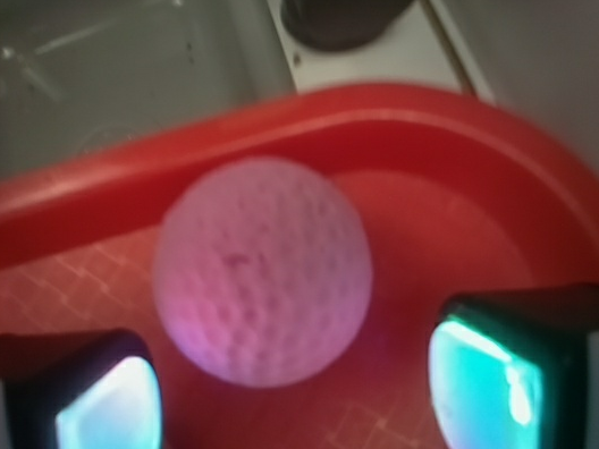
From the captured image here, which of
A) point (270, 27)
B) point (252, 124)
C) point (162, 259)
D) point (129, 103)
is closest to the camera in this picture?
point (162, 259)

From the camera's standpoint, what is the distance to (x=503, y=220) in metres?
0.09

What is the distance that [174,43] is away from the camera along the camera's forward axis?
0.18 meters

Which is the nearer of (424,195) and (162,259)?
(162,259)

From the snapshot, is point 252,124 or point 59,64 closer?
point 252,124

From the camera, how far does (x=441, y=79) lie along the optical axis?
104 mm

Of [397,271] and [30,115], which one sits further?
[30,115]

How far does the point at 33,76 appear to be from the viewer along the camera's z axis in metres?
0.18

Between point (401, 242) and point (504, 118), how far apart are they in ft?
0.12

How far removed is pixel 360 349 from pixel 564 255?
49mm

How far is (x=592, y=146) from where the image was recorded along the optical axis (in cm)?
8.9

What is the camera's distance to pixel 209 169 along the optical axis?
84 millimetres

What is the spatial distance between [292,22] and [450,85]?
0.05m

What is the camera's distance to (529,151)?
77 mm

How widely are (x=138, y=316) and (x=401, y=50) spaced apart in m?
0.10

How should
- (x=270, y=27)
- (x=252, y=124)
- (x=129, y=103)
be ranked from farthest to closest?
(x=129, y=103), (x=270, y=27), (x=252, y=124)

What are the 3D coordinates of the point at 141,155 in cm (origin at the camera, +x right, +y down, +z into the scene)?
(-3.6, -1.6, 8.4)

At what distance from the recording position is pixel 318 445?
0.08 m

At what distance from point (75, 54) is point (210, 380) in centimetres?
18.1

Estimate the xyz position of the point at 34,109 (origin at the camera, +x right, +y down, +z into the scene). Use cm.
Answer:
(-13.0, -5.7, 17.5)

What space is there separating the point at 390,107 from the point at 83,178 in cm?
7.1

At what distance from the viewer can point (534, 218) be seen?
80mm

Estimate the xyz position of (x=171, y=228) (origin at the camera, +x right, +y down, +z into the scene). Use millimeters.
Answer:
(-21, 1, 62)
